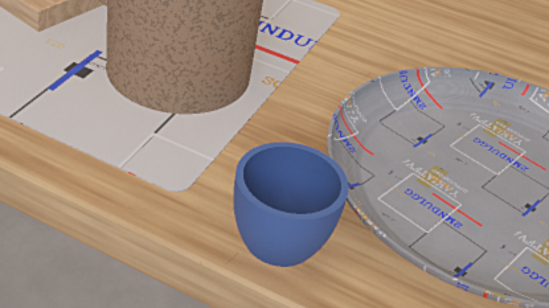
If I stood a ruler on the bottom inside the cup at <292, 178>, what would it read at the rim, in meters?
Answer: 0.04
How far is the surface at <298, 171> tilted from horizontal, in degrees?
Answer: 85
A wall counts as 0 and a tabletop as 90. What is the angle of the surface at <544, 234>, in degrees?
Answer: 90
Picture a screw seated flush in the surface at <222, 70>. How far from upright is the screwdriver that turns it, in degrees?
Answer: 89
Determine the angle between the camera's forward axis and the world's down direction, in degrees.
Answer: 50
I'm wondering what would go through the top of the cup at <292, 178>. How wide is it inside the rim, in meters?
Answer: 0.04
